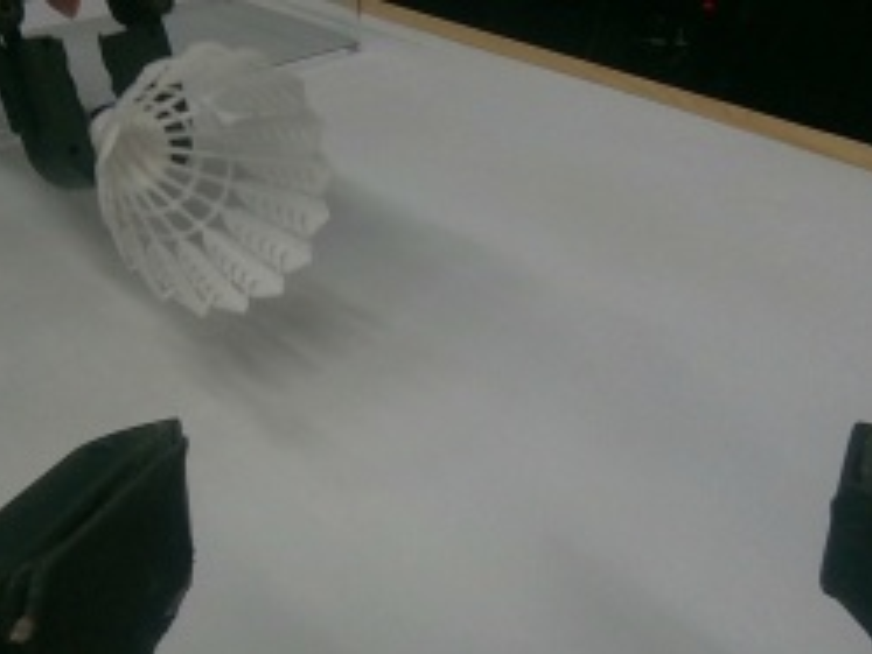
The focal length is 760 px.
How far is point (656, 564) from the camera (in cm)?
19.2
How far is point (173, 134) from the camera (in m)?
0.188
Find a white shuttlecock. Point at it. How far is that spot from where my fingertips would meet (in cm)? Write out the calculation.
Where the fingertips would meet: at (489, 463), depth ≈ 11.2 cm
White shuttlecock: at (211, 166), depth ≈ 19.7 cm
Forward = object depth - fingertip depth = 19.7 - 11.2 = 8.5 cm
Right of the fingertips ≈ -6.5 cm
Down from the fingertips ≈ -7.2 cm
Total distance = √(forward² + right² + down²) = √(8.5² + (-6.5)² + (-7.2)²) = 12.9 cm
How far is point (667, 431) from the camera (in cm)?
23.0
